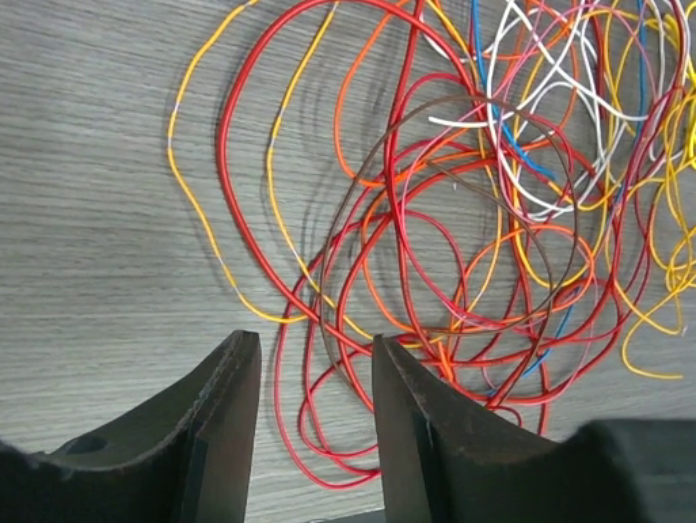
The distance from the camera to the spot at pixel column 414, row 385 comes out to 101mm.
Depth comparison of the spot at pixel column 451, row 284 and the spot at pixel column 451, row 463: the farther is the spot at pixel column 451, row 284.
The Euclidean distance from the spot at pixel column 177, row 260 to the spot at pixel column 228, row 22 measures 93mm.
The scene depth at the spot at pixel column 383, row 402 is 116mm.
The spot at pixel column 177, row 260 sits 206mm from the camera.
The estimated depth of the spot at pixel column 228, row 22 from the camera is 203mm.
